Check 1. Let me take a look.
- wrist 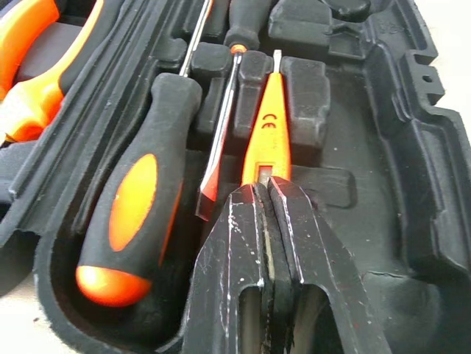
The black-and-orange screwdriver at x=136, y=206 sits 8.8 cm from the camera.
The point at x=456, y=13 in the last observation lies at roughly 19.8 cm from the camera.
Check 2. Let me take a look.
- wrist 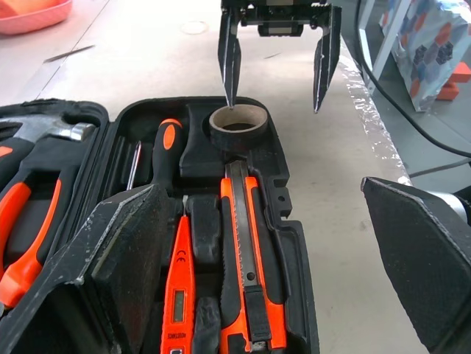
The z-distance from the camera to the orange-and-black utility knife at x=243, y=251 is 18.5 cm.
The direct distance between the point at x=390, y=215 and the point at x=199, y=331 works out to 12.0 cm.
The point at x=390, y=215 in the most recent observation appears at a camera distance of 8.4 cm.
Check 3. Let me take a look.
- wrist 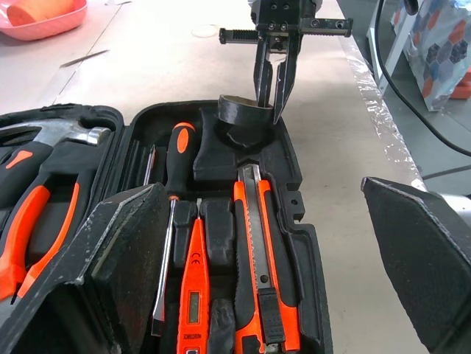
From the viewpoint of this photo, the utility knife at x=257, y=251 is 18.9 cm away.
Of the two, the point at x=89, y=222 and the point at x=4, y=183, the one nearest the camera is the point at x=89, y=222.
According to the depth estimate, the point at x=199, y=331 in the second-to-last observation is 15.6 cm from the camera.
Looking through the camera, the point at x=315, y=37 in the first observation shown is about 15.5 cm away.
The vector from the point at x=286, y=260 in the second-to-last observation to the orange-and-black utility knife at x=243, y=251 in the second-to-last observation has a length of 2.8 cm.
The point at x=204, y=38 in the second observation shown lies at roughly 39.3 cm from the camera.
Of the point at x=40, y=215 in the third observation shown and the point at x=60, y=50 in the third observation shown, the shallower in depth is the point at x=40, y=215 in the third observation shown.
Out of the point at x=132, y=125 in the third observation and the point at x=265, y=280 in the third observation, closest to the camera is the point at x=265, y=280 in the third observation.
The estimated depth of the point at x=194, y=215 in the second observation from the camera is 19.9 cm.
